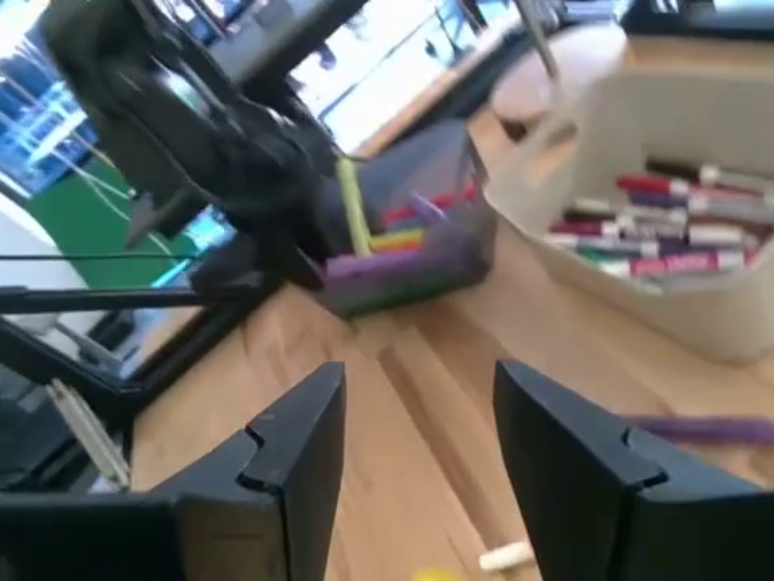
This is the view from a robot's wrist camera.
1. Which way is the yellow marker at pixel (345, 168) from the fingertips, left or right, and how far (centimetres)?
4.0 centimetres to the left, more or less.
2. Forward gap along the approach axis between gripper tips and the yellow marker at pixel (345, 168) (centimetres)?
The yellow marker at pixel (345, 168): 43.2 centimetres.
